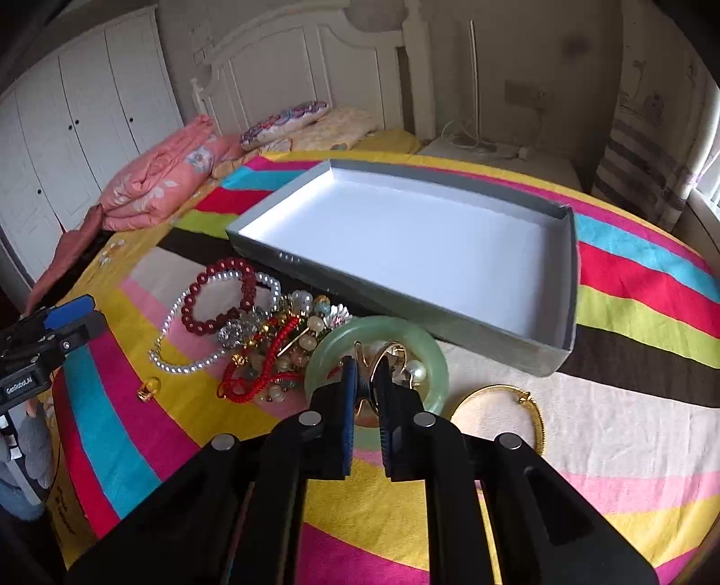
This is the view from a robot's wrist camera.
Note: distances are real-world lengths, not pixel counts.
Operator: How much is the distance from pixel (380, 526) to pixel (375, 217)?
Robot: 9.8 inches
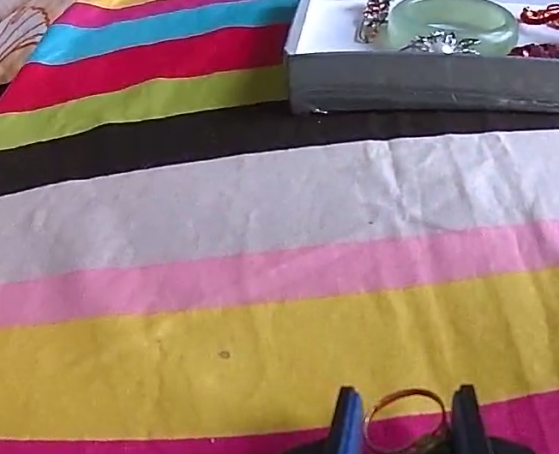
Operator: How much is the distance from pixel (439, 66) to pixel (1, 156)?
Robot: 9.7 inches
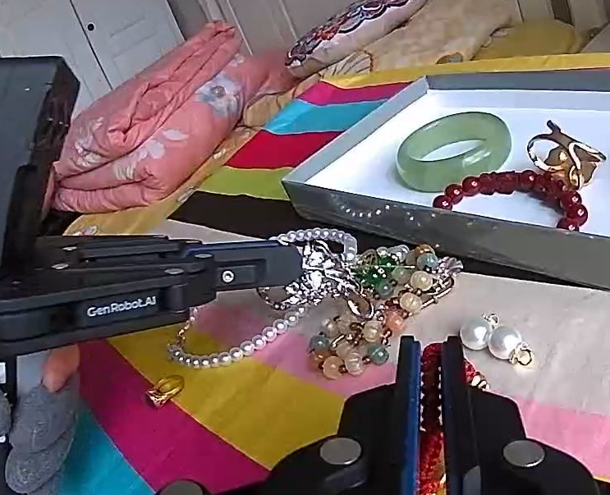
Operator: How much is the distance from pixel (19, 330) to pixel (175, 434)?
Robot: 4.7 inches
